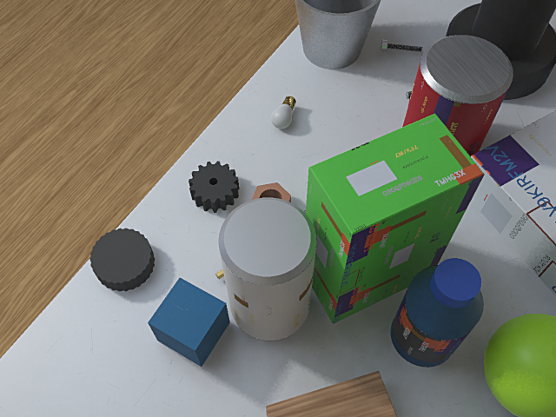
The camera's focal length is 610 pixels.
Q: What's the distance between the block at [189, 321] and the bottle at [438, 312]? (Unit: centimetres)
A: 18.1 centimetres
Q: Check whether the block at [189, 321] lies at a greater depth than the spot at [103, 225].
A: No
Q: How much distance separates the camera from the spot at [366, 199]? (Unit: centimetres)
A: 38.0 centimetres
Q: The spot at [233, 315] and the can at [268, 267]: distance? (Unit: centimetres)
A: 11.4 centimetres
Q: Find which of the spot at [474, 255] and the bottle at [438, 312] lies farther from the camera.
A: The spot at [474, 255]
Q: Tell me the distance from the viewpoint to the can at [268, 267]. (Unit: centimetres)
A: 39.6 centimetres
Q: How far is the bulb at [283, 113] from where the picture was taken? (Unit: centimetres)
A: 59.0 centimetres
